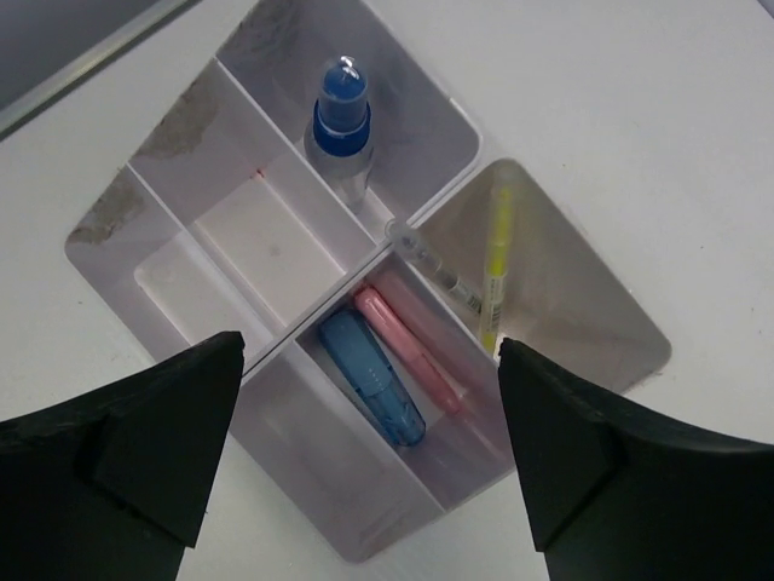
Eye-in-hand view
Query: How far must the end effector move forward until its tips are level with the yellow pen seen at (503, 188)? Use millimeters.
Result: 53
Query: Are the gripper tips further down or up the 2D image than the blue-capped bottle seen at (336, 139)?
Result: Down.
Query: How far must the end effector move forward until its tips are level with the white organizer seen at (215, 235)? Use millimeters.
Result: 118
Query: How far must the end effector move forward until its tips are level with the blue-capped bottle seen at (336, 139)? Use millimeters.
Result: 79
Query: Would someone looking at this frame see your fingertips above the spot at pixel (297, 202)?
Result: No.
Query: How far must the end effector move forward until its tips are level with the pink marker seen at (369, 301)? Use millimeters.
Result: 77
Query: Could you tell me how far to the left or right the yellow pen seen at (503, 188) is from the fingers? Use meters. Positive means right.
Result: 0.046
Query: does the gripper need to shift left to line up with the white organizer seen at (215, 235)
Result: Yes.
